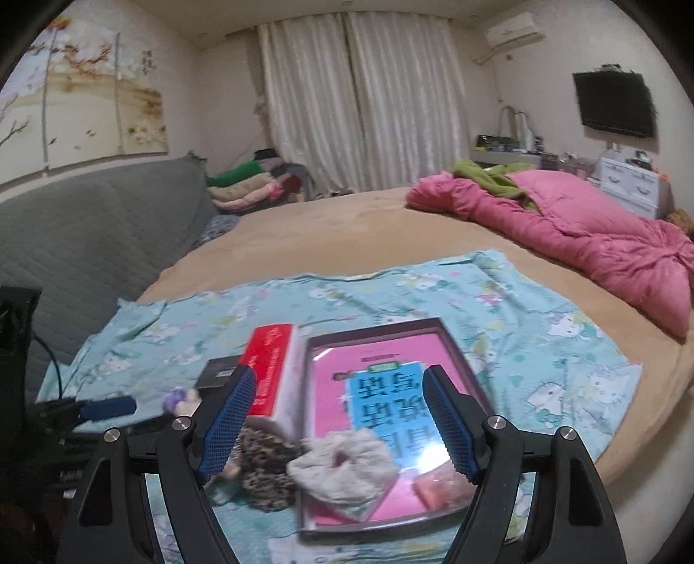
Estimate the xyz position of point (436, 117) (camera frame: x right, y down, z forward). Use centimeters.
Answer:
(107.1, -203.4, 240.5)

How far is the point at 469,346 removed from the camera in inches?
15.42

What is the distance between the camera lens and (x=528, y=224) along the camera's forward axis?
2.133 feet

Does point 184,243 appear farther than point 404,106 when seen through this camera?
No

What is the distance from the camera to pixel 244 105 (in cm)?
219.7

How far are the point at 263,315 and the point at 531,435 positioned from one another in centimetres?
58.2

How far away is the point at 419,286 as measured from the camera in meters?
0.590

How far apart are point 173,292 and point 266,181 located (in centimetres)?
135.3

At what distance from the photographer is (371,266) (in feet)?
2.324

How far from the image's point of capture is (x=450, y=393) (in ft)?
0.291

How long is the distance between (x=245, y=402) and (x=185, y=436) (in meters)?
0.036

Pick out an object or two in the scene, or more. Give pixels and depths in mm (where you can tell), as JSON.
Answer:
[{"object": "grey padded headboard", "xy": [87, 234]}, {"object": "dark-rimmed tray", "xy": [378, 332], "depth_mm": 436}, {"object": "leopard scrunchie", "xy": [265, 469], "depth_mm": 242}, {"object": "white scrunchie", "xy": [343, 469], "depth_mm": 225}, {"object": "pink quilt", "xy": [586, 234]}]

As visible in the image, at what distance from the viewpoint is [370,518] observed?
0.198 meters

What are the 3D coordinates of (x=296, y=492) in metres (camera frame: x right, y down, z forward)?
(-0.051, 0.221, 0.242)

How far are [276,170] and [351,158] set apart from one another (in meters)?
0.844

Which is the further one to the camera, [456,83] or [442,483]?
[456,83]

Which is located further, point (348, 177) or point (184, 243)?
point (348, 177)

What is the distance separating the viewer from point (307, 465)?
0.746 feet
